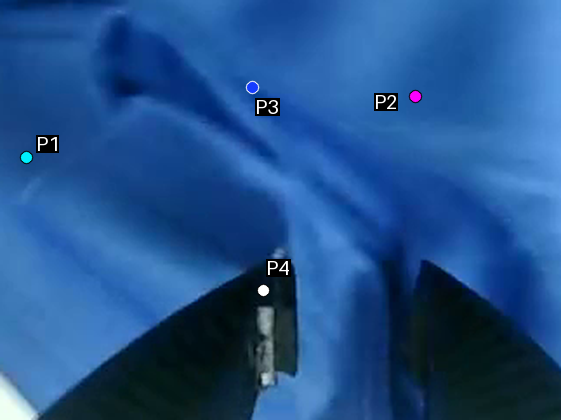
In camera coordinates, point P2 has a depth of 4.5 inches.
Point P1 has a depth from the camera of 5.1 inches.
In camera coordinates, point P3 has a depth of 4.7 inches.
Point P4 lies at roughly 4.9 inches from the camera.
